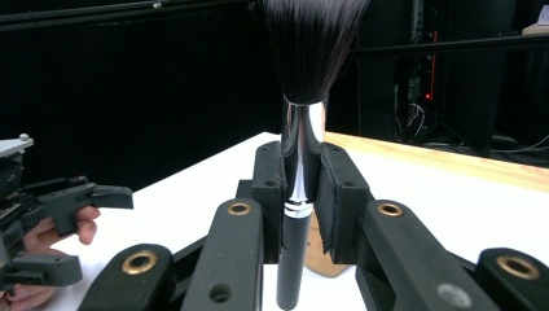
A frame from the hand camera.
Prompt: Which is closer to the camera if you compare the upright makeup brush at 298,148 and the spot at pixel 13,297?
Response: the upright makeup brush at 298,148

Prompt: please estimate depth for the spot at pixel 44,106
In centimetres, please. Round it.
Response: 101 centimetres

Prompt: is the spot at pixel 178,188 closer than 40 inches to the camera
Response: yes

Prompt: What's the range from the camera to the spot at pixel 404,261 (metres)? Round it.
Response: 0.05 metres

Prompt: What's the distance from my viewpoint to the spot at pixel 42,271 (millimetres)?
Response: 193 millimetres

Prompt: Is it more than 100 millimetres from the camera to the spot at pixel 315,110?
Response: no

